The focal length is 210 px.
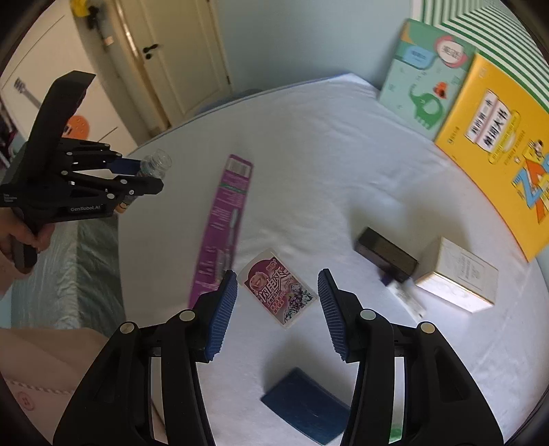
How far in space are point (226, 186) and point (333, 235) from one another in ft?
0.509

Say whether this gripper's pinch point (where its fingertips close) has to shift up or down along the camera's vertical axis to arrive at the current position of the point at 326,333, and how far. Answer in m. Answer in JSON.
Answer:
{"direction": "down", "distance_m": 0.077}

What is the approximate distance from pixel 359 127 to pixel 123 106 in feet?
5.987

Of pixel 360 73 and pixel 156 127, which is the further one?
pixel 156 127

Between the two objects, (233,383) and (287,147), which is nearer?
(233,383)

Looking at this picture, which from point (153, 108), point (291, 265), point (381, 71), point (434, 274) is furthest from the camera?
point (153, 108)

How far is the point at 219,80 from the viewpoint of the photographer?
1.683m

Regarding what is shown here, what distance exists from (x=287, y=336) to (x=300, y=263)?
0.084 m

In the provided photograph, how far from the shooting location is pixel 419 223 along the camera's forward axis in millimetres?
243

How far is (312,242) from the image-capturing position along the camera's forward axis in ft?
0.811

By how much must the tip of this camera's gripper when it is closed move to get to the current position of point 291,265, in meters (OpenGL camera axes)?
(0.014, -0.011, -0.106)

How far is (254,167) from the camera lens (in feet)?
1.056

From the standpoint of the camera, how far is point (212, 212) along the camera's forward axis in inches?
10.00

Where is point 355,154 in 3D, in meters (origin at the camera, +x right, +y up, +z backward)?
(0.128, 0.113, -0.316)

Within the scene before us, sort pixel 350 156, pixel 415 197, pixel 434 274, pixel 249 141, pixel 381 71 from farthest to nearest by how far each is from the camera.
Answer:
pixel 381 71 > pixel 249 141 > pixel 350 156 > pixel 415 197 > pixel 434 274

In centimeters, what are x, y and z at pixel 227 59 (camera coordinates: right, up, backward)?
(-48.0, 157.3, -152.2)

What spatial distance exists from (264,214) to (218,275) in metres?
0.100

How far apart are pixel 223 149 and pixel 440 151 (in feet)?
1.407

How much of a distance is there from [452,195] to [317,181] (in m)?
0.236

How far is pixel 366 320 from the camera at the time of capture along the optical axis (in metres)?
0.068

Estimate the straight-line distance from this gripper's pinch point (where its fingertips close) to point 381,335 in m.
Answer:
0.078

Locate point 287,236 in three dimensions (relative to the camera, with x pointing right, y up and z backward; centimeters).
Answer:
(1.2, -1.6, -25.5)

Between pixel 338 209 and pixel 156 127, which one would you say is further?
pixel 156 127

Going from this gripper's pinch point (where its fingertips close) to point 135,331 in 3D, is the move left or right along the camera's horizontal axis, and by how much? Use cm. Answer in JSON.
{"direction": "left", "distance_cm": 5.4}

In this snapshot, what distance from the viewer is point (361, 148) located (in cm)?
32.4

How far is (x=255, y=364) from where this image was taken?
18.3cm

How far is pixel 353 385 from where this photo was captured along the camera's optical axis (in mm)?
159
